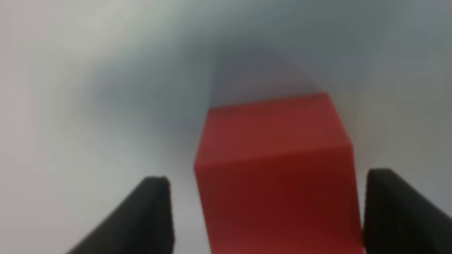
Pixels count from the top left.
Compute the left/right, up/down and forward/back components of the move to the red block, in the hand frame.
right 0.5 centimeters, up 0.3 centimeters, forward 0.2 centimeters

